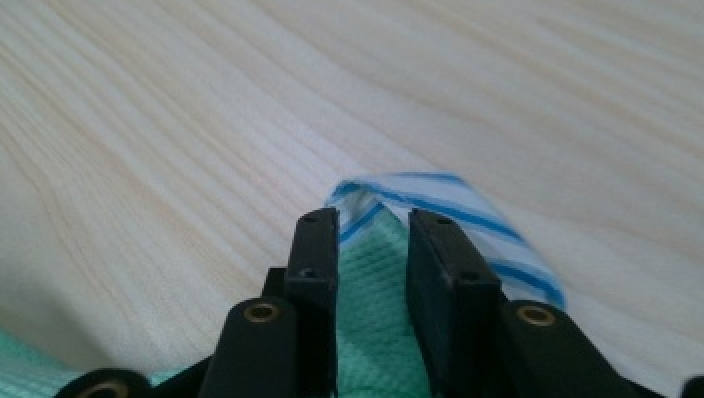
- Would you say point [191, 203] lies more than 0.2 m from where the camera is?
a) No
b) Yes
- a
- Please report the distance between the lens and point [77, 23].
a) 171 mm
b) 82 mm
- a
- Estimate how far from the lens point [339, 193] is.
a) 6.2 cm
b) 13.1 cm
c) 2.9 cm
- b
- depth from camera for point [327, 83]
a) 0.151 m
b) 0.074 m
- a
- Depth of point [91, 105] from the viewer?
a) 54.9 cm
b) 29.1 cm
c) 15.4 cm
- c
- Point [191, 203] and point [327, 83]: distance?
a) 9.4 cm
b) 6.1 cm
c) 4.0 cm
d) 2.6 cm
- b
